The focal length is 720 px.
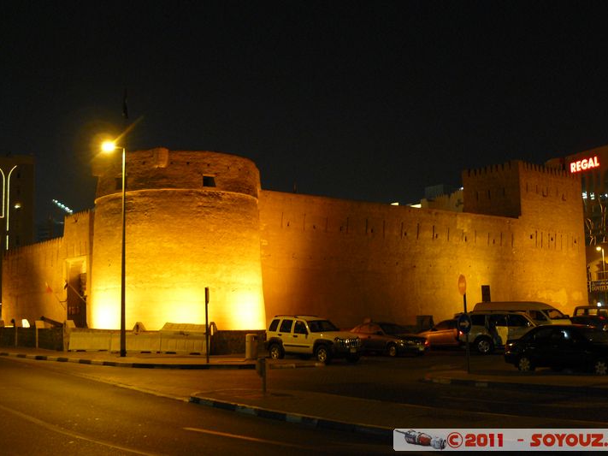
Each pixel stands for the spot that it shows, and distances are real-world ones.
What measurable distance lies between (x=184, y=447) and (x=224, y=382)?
8.23 metres

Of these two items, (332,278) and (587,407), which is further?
(332,278)

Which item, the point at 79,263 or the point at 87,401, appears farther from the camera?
the point at 79,263

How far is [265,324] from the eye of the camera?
109 ft

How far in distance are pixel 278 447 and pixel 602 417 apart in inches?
210

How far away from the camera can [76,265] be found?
40410 mm

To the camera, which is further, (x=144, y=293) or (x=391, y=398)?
(x=144, y=293)

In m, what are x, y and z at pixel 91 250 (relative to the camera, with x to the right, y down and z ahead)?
(-10.70, 1.12, 36.64)

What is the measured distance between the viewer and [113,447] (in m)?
8.96

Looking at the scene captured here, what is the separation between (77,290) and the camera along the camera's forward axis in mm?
40880

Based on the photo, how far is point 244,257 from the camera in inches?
1258

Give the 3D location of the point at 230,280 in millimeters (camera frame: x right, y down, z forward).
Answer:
(-3151, 2236, 31057)

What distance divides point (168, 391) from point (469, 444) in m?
7.98

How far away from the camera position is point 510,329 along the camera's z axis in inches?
1034

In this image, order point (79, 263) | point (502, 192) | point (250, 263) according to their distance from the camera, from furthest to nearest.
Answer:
point (502, 192)
point (79, 263)
point (250, 263)

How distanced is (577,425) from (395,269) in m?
30.7

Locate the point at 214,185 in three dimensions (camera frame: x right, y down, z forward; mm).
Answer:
(-3907, -1861, 31551)

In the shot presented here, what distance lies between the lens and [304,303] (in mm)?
35846

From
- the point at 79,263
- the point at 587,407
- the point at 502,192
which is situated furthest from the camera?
the point at 502,192

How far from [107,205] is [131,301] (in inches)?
191

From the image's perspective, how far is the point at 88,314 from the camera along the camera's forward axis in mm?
34379

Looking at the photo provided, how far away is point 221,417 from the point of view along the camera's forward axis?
1168cm

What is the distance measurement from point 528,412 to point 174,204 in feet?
70.5
